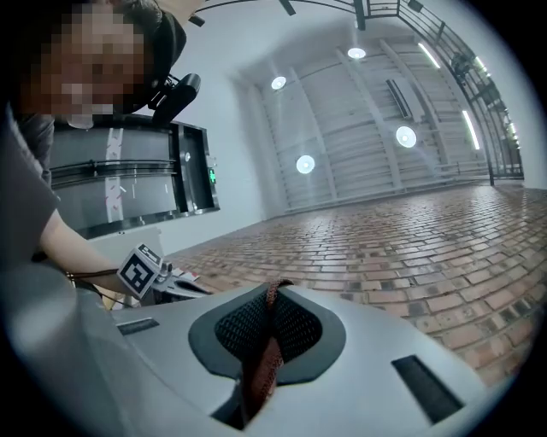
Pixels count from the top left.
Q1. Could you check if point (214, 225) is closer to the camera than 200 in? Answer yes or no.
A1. yes

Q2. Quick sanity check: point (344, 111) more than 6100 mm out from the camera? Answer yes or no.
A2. no

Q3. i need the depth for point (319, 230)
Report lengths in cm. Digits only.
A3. 130.1

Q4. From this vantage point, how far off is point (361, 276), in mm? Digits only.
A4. 428

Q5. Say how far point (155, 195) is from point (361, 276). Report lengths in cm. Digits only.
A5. 280.4

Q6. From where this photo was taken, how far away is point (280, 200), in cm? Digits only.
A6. 435.3

